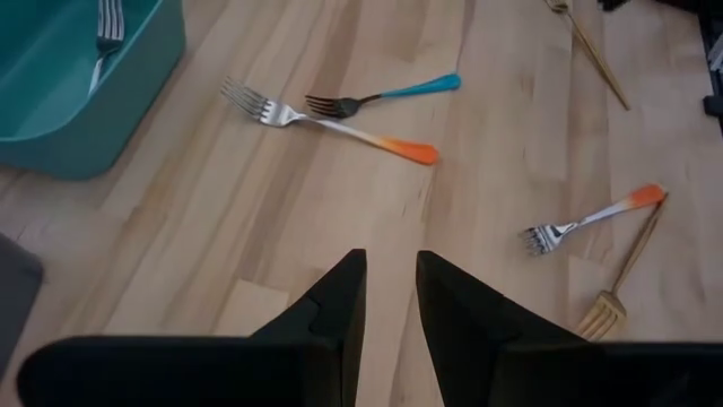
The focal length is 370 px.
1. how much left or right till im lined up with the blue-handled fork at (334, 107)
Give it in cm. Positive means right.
-3.9
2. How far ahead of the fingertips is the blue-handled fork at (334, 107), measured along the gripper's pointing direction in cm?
26.6
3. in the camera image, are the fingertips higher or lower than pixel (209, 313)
higher
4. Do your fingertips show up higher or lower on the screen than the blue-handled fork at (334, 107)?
lower
